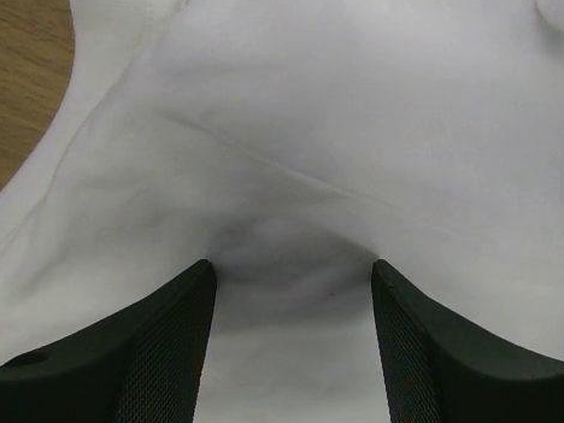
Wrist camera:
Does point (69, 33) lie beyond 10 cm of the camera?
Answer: yep
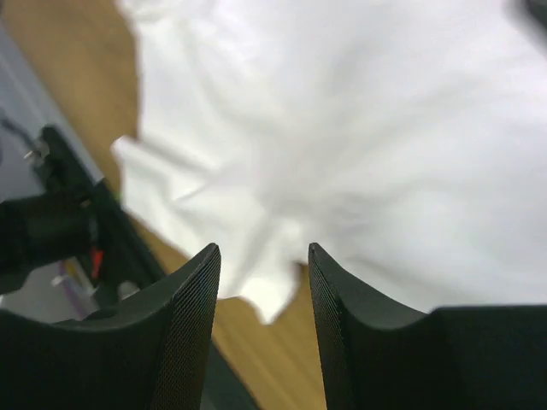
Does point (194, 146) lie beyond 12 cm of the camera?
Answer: yep
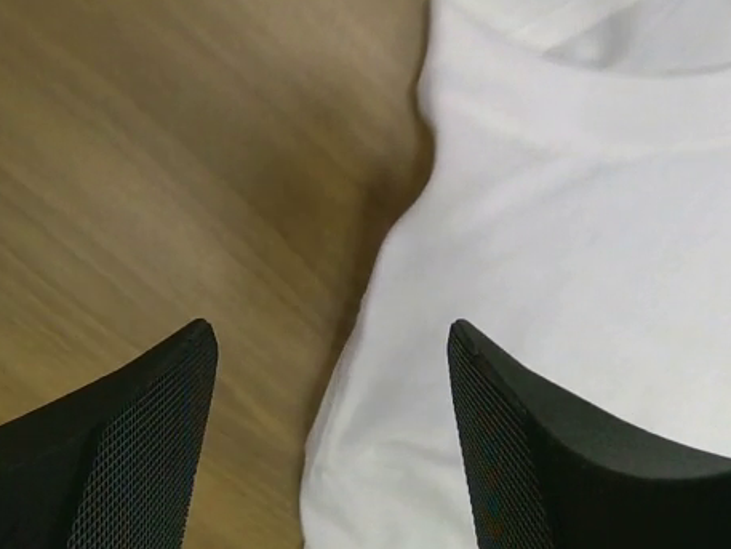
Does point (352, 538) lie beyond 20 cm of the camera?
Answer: yep
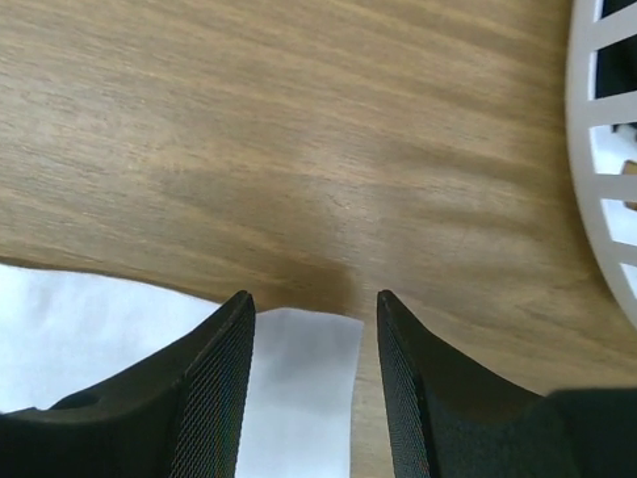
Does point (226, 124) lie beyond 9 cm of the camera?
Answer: yep
